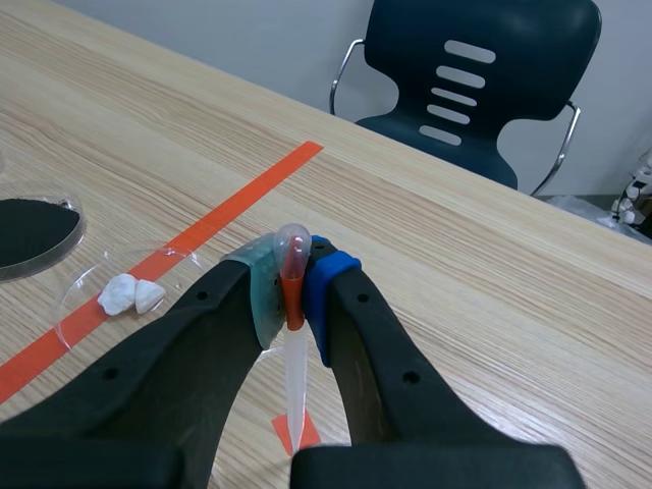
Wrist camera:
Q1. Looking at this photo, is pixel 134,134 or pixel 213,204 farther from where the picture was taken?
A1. Pixel 134,134

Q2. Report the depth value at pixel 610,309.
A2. 0.293 m

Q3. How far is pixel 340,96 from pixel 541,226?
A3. 0.812 m

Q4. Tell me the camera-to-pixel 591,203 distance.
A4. 1.463 m

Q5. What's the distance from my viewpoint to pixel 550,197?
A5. 1.453 m

